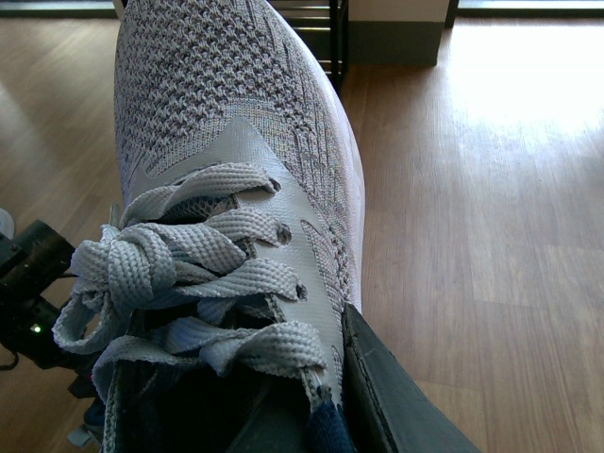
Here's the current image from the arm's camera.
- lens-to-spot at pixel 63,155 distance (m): 0.94
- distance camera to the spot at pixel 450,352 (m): 0.56
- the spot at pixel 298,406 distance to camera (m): 0.06
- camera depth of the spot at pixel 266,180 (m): 0.09
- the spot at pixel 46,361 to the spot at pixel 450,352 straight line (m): 0.54
